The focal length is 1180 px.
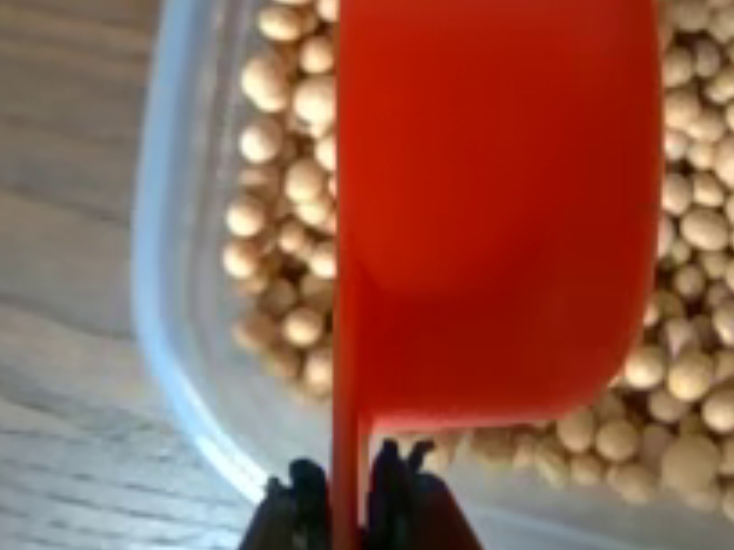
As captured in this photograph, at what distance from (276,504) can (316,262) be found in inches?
3.48

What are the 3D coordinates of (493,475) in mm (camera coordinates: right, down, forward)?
(19, 30, 181)

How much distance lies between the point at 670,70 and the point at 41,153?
0.13 metres

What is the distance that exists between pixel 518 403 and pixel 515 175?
18mm

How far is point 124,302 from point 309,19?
9.8cm

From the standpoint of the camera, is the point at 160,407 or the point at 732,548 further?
the point at 160,407

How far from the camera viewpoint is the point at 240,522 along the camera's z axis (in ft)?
0.83

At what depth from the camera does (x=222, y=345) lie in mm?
175

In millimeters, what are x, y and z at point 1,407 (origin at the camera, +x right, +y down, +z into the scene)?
(-80, 29, 259)

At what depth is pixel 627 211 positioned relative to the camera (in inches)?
3.77

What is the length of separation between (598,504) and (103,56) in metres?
0.13

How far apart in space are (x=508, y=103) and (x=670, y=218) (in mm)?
103

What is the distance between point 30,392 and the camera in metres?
0.26

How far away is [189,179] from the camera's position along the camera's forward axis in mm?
168

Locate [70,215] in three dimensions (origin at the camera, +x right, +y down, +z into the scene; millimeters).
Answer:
(-63, -13, 247)

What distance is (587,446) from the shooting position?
0.601ft

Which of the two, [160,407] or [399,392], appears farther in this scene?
[160,407]

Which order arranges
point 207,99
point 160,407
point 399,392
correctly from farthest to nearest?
1. point 160,407
2. point 207,99
3. point 399,392

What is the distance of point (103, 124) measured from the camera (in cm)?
24.1

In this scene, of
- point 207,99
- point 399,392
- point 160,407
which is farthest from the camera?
point 160,407

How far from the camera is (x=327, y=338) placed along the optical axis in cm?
18.2

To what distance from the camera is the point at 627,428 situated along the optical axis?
18.2 centimetres
